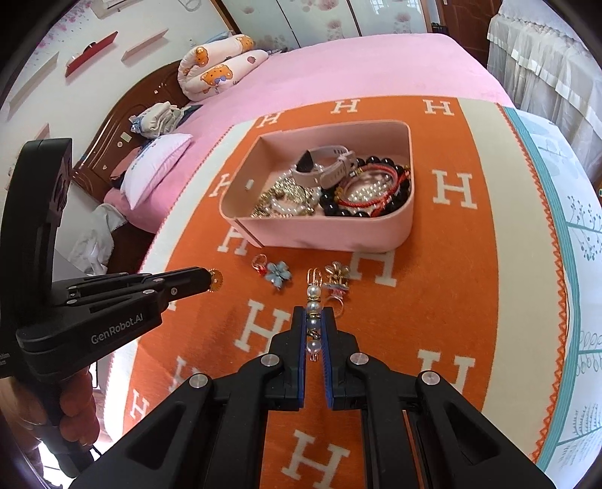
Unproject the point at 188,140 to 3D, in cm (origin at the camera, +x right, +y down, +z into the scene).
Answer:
(-51.9, -49.9, 78.4)

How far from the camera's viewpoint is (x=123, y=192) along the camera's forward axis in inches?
31.95

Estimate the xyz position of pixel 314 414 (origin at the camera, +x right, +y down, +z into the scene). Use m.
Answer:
(0.002, 0.113, 0.140)

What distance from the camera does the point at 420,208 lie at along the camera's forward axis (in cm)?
18.7

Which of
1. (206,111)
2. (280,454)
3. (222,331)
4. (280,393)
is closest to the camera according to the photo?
(280,393)

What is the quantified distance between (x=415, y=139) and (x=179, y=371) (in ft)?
1.222

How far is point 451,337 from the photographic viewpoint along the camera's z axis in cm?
13.3

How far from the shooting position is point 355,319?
0.541ft

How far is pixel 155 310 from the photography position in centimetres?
9.3

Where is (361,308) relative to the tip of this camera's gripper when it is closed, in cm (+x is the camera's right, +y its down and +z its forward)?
(3.6, 0.1, 3.8)

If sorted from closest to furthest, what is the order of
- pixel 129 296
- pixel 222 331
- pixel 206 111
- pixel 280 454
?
pixel 129 296
pixel 280 454
pixel 222 331
pixel 206 111

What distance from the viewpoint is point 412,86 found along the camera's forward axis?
50.9 centimetres

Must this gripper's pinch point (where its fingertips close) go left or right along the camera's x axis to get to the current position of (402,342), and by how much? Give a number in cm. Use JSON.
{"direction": "right", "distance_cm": 6.3}

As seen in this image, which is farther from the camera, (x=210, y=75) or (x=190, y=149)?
(x=210, y=75)

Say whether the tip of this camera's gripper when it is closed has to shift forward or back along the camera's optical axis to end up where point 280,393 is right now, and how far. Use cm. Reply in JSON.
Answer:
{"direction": "back", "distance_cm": 6.8}

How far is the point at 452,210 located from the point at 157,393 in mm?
364

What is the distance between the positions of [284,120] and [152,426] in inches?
16.75

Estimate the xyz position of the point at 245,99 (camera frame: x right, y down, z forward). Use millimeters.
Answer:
(-319, -772, 891)

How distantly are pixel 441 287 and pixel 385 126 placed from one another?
0.526 feet

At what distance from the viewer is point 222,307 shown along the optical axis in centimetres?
21.1

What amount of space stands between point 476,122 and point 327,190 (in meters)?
0.240

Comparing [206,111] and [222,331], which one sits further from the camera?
[206,111]

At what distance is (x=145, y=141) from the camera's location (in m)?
1.129

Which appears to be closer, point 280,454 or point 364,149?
point 280,454

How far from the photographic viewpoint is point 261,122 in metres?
0.385

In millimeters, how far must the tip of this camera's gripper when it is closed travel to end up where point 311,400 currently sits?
69

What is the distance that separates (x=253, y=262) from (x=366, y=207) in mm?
119
